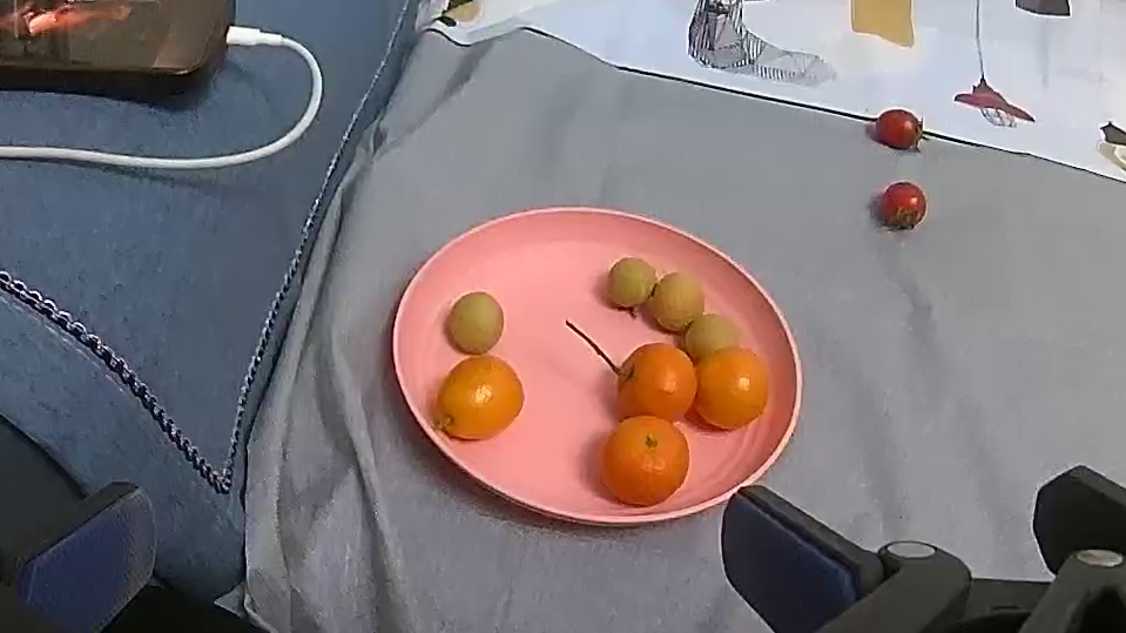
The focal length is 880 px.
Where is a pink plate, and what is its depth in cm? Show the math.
Pixel: (548, 262)
Edge pixels: (395, 366), (799, 366)
Size in pixels = 799 − 395 = 404 px
Actual size ≈ 19.8 cm
Depth = focal length × actual size ÷ size in pixels = 880 × 19.8 ÷ 404 = 43.1 cm
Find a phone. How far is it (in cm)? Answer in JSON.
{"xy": [92, 39], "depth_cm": 33.3}
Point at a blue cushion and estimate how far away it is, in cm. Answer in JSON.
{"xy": [112, 309], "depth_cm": 27.8}
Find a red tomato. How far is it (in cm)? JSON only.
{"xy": [901, 209], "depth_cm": 51.4}
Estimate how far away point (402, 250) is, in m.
0.46
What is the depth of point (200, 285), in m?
0.32
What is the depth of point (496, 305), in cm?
43.0
